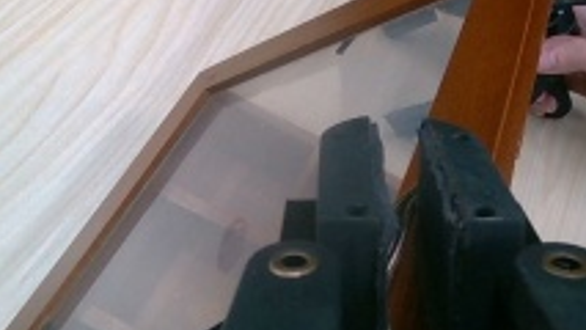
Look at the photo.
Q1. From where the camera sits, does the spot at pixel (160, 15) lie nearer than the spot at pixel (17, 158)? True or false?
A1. false

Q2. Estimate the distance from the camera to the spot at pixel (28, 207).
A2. 31.9cm

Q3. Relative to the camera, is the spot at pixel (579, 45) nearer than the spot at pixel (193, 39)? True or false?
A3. true

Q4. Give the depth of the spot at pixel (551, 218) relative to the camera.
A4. 39.4cm

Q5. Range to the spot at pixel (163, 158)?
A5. 30.5cm

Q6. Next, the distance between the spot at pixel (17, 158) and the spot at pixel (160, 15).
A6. 13.6cm

